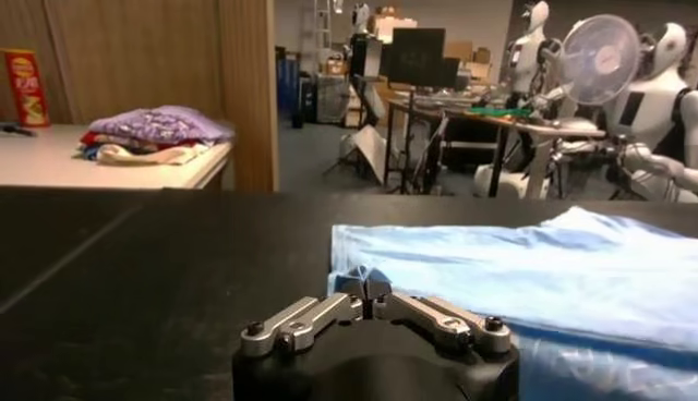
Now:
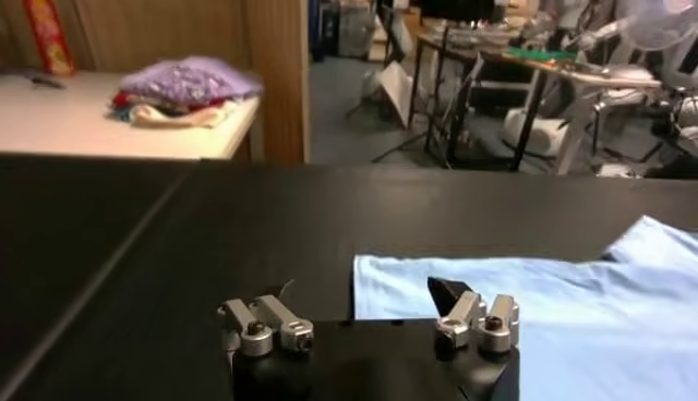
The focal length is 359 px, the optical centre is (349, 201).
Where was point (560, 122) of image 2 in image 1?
[523, 174]
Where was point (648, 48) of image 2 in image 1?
[587, 103]
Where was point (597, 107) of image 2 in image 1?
[555, 157]
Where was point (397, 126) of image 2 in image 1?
[373, 184]
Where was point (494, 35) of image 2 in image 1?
[459, 100]
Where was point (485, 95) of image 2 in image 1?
[456, 154]
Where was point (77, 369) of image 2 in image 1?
out of view
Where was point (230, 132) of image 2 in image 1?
[198, 169]
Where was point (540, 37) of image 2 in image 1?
[499, 101]
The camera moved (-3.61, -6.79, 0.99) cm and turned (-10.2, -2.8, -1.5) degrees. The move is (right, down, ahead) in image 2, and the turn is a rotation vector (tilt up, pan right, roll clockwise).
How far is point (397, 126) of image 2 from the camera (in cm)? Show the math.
In image 1: (373, 184)
Lens distortion: small
Without the rotation = (373, 184) rotated by (10.2, 2.8, 1.5) degrees = (393, 119)
Disparity in y = 119 - 126 = -7 px, too small to triangulate
Estimated depth ≈ 323.4 cm
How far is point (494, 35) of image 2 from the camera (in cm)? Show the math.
In image 1: (459, 100)
Lens distortion: small
Without the rotation = (459, 100) rotated by (10.2, 2.8, 1.5) degrees = (491, 28)
Disparity in y = 28 - 35 = -7 px, too small to triangulate
Estimated depth ≈ 307.8 cm
